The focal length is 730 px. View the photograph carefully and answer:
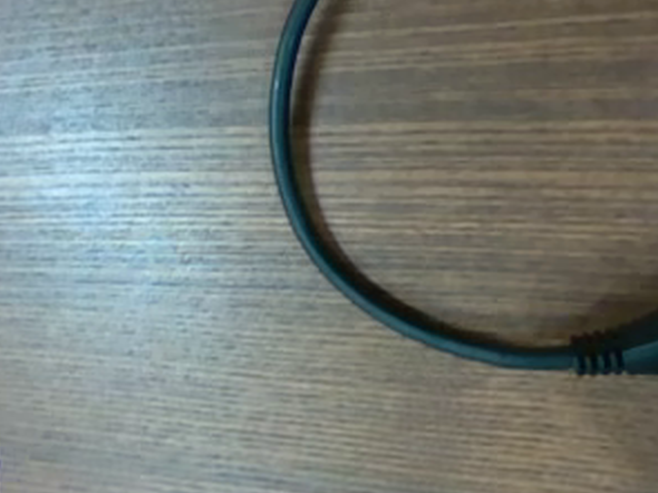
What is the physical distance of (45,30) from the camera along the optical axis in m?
0.221

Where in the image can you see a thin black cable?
[311, 228]

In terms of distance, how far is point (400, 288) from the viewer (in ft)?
0.621

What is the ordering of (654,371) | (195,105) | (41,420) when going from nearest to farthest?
(654,371) → (195,105) → (41,420)

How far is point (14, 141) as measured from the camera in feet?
0.743

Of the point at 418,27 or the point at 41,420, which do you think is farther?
the point at 41,420

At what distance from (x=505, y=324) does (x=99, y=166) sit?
0.126 metres

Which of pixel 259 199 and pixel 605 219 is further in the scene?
pixel 259 199

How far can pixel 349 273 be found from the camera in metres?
0.193

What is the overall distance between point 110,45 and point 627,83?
145 millimetres

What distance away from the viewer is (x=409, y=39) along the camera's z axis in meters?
0.185

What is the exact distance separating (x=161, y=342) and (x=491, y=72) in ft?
0.391

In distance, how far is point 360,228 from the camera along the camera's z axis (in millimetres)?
192

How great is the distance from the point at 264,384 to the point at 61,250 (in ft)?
0.249

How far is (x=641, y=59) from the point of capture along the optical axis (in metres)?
0.167

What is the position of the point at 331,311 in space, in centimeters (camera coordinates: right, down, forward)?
(0.1, 1.7, 19.6)

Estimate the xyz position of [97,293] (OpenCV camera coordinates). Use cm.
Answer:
(-6.9, 1.4, 21.9)

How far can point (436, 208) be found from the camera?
18.5 cm
